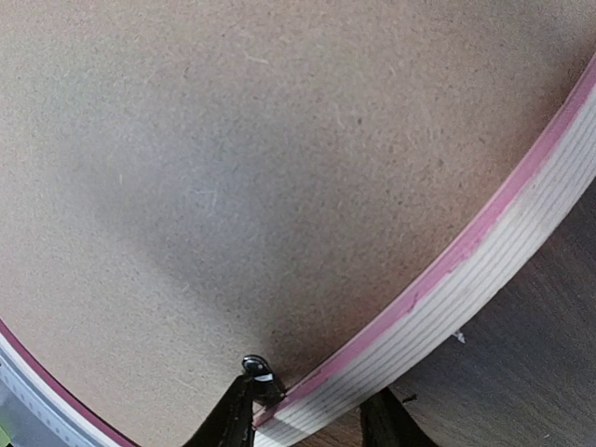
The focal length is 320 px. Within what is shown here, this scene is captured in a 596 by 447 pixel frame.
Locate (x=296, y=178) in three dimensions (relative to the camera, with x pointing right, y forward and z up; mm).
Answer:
(-1, 70, 10)

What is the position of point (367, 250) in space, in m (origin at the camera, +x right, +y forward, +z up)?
(0.015, 0.073, -0.007)

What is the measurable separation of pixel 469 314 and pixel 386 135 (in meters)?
0.045

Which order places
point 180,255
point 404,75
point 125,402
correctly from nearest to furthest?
point 404,75, point 180,255, point 125,402

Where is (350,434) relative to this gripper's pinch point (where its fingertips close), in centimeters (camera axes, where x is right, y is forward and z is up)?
(1.8, 1.6, -3.2)

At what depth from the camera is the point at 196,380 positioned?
0.097 m

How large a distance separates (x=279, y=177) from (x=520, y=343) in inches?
3.73

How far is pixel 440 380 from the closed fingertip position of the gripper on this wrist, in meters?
0.046

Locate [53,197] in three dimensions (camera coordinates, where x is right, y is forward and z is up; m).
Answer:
(-0.083, 0.083, 0.008)

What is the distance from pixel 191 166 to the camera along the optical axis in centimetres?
7.2

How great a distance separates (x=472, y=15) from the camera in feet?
0.170

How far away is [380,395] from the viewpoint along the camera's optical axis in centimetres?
7.6

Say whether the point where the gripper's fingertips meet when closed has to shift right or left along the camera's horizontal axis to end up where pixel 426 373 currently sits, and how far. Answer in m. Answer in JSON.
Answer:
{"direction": "right", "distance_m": 0.040}

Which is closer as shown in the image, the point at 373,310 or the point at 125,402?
the point at 373,310

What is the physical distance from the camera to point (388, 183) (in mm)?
67

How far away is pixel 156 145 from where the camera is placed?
0.072m

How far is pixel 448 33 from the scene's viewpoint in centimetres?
5.4

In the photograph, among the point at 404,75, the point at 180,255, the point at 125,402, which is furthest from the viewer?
the point at 125,402

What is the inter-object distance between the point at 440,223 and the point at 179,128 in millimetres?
65

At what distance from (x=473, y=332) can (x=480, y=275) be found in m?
0.037

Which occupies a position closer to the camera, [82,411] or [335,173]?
[335,173]

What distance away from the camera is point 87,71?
68 millimetres

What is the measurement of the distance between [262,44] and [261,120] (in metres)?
0.017

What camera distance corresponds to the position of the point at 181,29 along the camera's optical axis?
0.062 meters

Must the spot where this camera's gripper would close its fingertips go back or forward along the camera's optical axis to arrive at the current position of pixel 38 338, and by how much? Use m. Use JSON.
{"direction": "forward", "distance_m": 0.020}

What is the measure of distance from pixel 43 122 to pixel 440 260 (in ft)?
0.405

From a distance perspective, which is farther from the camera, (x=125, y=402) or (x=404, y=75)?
(x=125, y=402)
